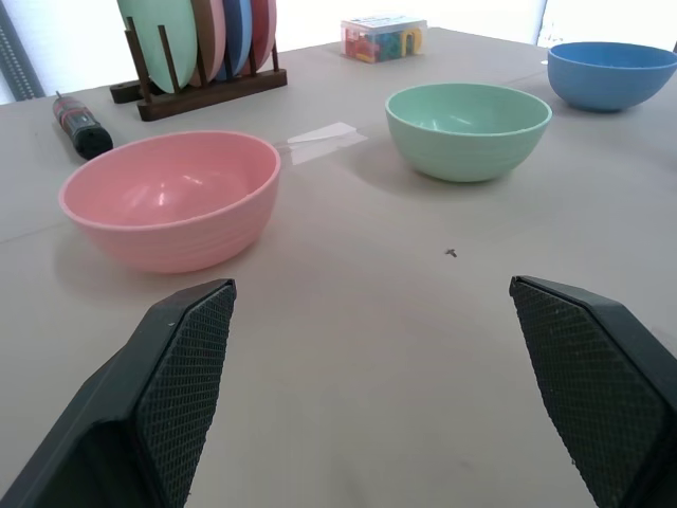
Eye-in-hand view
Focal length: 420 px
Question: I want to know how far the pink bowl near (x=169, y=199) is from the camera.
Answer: 33.5 centimeters.

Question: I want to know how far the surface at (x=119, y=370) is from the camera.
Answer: 6.2 centimeters.

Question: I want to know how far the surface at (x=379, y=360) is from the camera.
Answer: 21.6 centimeters.

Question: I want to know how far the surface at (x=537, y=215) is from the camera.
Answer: 31.5 centimeters.

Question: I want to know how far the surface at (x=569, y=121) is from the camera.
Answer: 46.6 centimeters.

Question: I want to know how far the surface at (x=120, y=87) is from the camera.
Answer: 58.0 centimeters.

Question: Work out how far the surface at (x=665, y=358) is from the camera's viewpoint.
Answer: 6.3 centimeters.

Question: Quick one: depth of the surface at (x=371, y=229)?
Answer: 31.2 centimeters.

